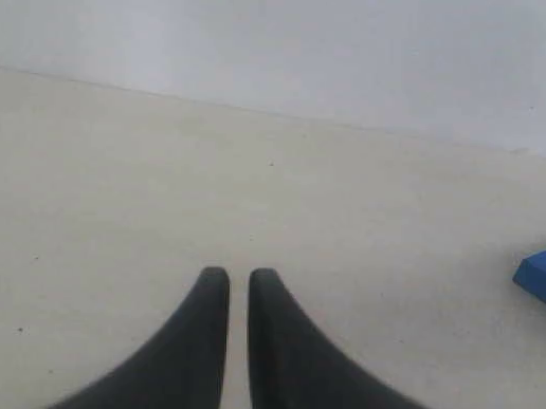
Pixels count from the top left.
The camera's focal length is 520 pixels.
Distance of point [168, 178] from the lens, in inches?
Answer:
19.6
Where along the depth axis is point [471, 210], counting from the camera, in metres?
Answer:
0.544
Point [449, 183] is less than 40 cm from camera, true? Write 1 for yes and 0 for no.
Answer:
0
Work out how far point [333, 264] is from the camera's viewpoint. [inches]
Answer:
17.1
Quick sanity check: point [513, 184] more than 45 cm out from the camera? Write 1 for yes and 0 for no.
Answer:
1
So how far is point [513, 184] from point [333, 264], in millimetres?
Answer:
293
